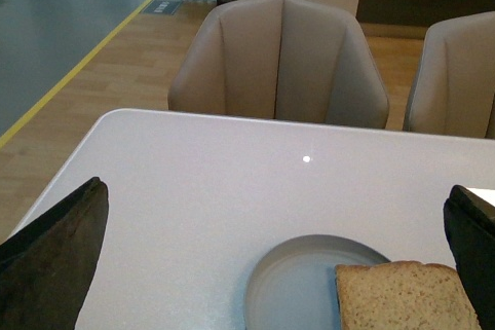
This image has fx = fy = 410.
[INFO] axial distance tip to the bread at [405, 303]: 19.2 cm.
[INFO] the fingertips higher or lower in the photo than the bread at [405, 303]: Higher.
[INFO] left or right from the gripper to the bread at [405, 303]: Right.
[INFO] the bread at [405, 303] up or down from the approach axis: Down.
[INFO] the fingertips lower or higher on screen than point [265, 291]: Higher.
